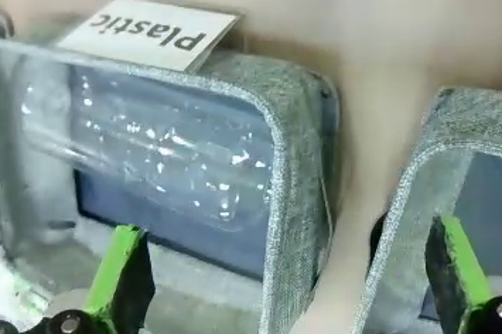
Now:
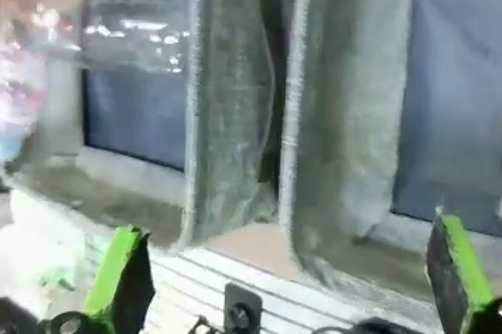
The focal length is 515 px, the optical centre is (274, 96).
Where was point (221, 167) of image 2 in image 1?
[287, 319]
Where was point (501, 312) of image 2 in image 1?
on the gripper
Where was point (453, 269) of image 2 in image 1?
on the gripper
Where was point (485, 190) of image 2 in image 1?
out of view
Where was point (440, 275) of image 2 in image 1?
on the gripper
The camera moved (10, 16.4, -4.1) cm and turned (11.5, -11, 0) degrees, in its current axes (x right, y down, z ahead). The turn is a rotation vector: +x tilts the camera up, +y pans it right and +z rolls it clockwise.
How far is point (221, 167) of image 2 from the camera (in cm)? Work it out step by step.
Same point in image 1: (287, 319)
Lens distortion: too large to triangulate
Depth by eye ~ 31.9 cm
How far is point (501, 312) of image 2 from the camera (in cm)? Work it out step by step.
Same point in image 1: it moves with the camera, so can't triangulate
Depth by eye ~ 9.7 cm
